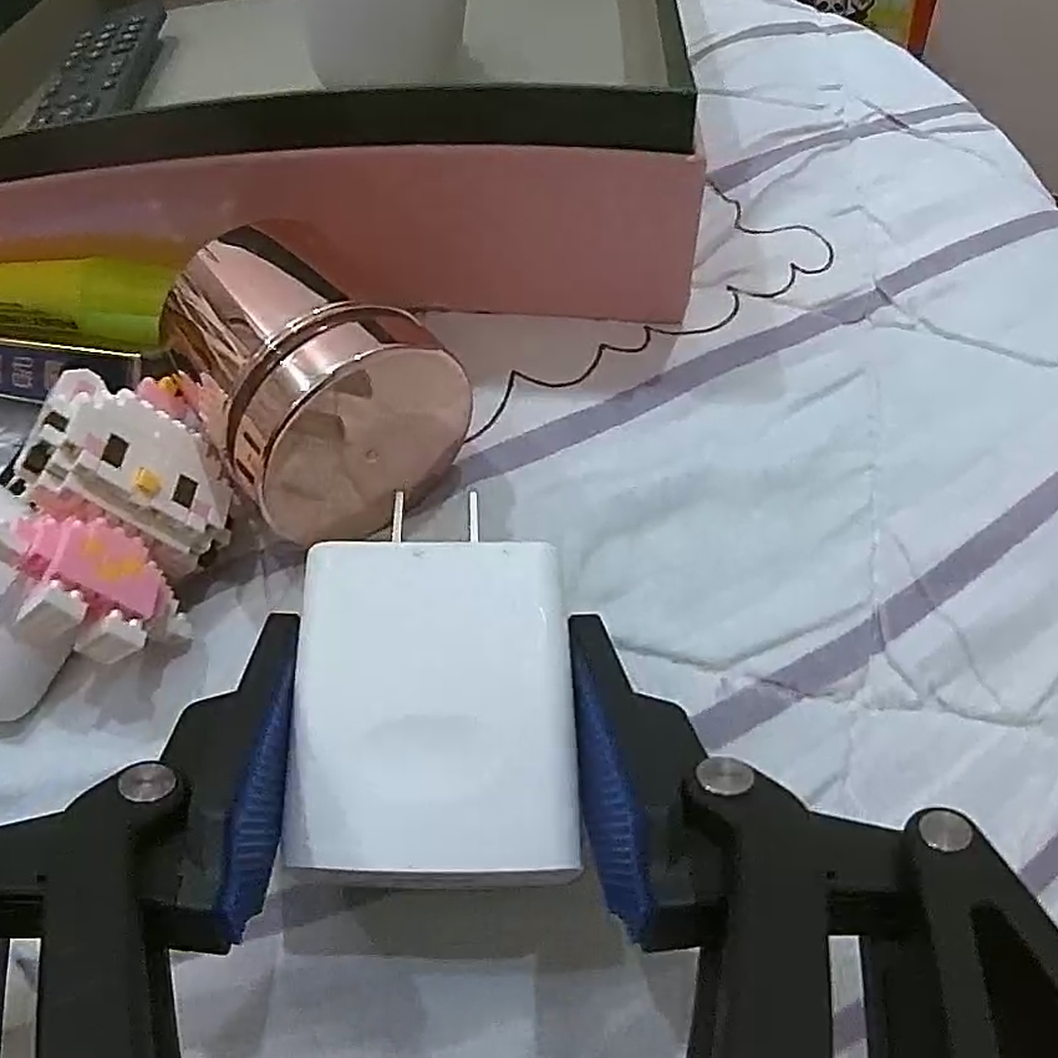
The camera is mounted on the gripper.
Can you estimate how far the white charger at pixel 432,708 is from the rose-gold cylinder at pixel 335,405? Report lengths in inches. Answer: That's roughly 2.1 in.
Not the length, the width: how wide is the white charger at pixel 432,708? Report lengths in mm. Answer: Something like 38 mm.
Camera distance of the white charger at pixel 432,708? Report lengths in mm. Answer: That's 100 mm.
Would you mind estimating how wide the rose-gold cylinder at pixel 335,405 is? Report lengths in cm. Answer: Close to 3.9 cm.
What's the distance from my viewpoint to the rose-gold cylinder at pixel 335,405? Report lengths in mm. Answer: 127 mm, roughly.
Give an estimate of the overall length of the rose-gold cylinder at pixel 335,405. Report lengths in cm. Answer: My estimate is 6.3 cm.
